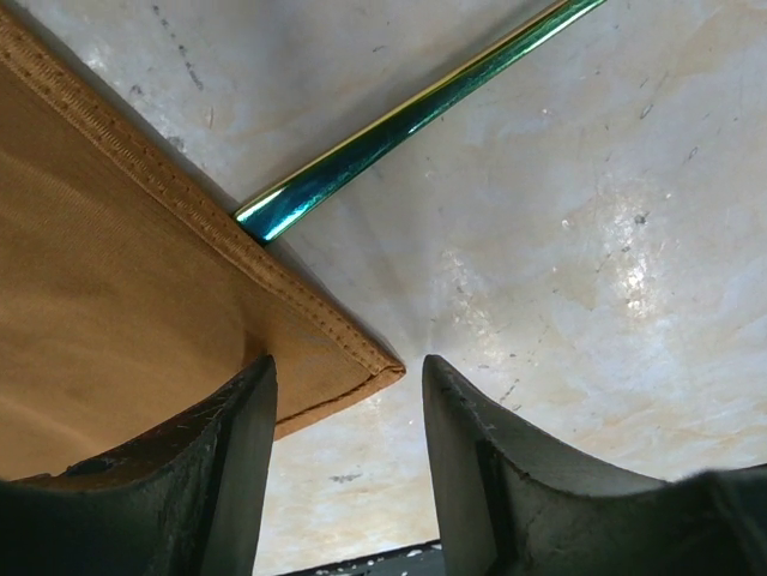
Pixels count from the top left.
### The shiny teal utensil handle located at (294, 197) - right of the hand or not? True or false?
false

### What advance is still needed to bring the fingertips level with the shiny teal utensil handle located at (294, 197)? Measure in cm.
Looks like 1.0 centimeters.

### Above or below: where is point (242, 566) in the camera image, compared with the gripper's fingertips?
In the camera image, point (242, 566) is below the gripper's fingertips.

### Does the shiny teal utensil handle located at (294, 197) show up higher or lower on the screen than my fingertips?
The shiny teal utensil handle located at (294, 197) is higher in the image.

